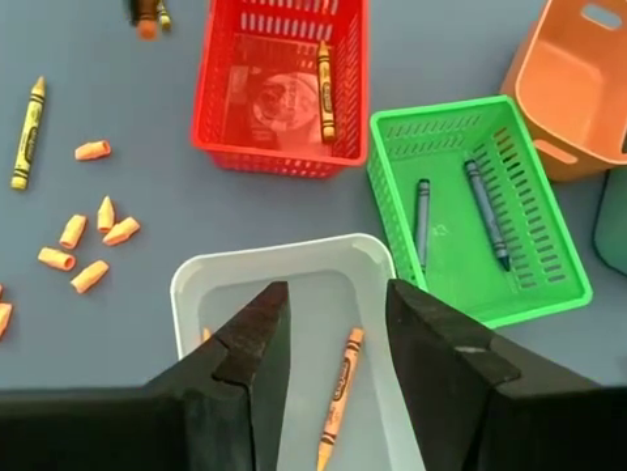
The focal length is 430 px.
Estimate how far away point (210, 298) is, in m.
0.291
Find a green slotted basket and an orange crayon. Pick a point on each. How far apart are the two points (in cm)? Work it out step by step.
Green slotted basket: at (546, 281), depth ≈ 29.1 cm
Orange crayon: at (342, 383), depth ≈ 28.0 cm
Offset in the image plane ≈ 15.6 cm
Depth offset = 29.1 - 28.0 = 1.1 cm
Distance = sqrt(offset in the image plane^2 + depth offset^2) = sqrt(15.6^2 + 1.1^2) = 15.6 cm
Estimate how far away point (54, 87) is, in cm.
32.2
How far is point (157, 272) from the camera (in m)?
0.292
